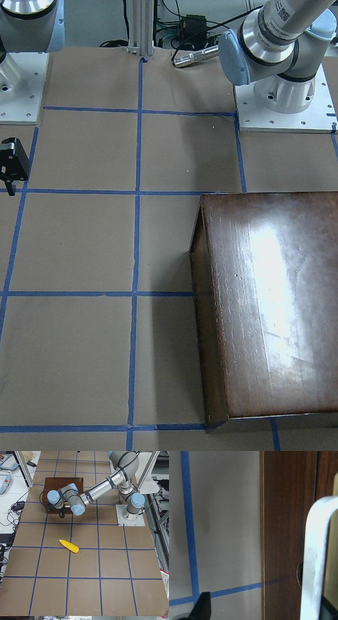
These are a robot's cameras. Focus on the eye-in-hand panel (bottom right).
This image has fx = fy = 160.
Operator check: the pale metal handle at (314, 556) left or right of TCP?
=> Right.
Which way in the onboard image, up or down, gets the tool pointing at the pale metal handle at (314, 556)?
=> Up.
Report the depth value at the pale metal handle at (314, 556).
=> 11.3 centimeters.
